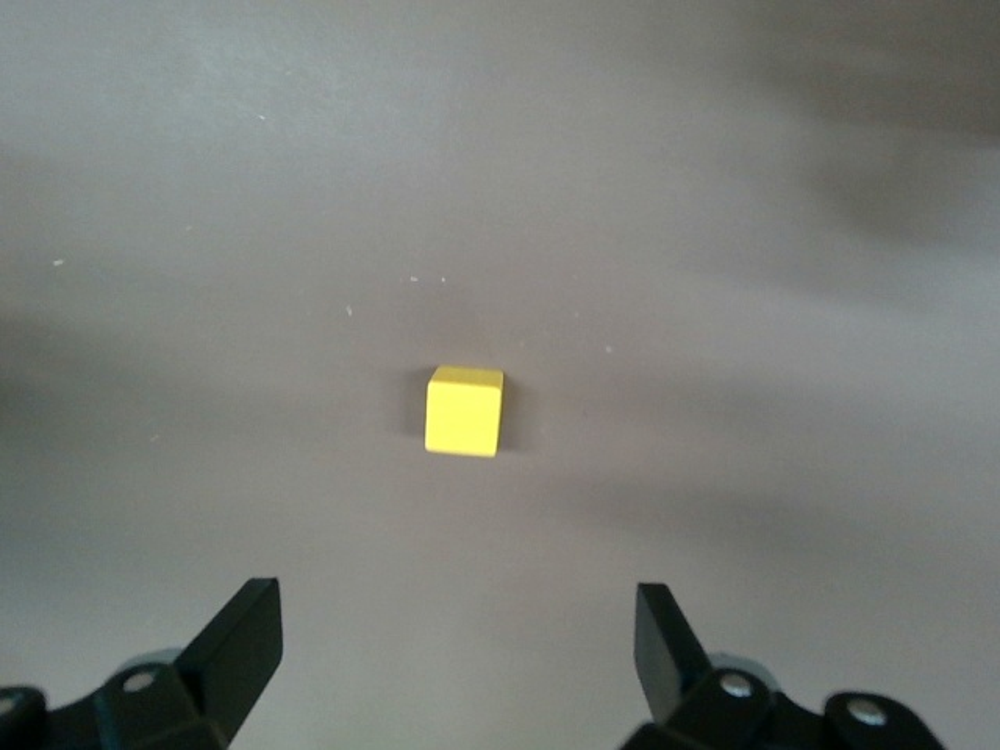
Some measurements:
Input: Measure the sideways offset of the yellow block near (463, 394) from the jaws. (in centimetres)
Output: 1.4 left
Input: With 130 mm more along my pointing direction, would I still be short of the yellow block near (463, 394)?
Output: yes
